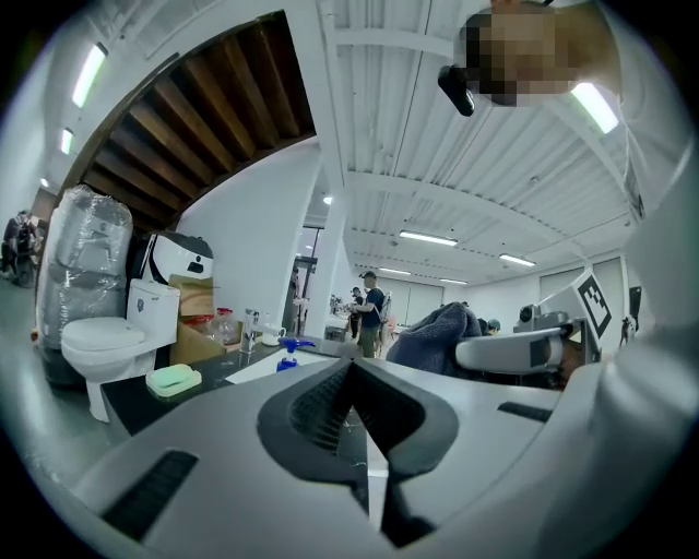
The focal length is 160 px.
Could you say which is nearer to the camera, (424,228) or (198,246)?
(198,246)

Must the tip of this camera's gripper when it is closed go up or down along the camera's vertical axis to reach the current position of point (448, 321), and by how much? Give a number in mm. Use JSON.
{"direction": "up", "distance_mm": 20}

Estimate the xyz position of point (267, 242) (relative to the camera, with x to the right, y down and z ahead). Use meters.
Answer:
(-0.737, -0.323, 1.373)

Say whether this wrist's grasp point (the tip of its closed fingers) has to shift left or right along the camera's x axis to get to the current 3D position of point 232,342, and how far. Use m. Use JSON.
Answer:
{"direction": "left", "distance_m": 0.922}

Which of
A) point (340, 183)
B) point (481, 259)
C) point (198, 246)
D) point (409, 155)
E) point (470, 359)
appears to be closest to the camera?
point (470, 359)

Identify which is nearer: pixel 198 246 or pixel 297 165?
pixel 198 246

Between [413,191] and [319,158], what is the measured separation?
129.7 centimetres

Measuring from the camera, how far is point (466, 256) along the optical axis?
3.677 m

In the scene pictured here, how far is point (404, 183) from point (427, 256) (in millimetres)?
2554

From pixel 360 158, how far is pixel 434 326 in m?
2.366

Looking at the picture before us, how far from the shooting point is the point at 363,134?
1493mm

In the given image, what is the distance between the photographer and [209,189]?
4.501ft

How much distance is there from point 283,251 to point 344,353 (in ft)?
3.259

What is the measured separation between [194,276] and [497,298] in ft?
20.630

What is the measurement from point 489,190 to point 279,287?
115.26 inches

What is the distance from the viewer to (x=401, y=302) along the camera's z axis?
451.7 centimetres

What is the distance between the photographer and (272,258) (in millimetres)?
1355

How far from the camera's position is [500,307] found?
375.7 cm

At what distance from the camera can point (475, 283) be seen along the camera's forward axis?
13.827 ft

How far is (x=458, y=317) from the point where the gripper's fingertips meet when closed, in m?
0.080

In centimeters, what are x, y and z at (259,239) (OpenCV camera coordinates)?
(-81.9, -35.8, 137.5)

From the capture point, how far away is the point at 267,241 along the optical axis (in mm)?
1374

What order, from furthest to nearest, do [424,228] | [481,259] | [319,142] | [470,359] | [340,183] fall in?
1. [481,259]
2. [424,228]
3. [340,183]
4. [319,142]
5. [470,359]

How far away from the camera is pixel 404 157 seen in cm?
170.7

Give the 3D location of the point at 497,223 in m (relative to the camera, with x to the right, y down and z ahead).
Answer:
(2.716, -1.022, 2.343)

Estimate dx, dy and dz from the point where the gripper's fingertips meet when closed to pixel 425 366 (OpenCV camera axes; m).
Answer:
(0.050, 0.013, 0.001)

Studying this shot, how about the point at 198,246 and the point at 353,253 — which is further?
the point at 353,253
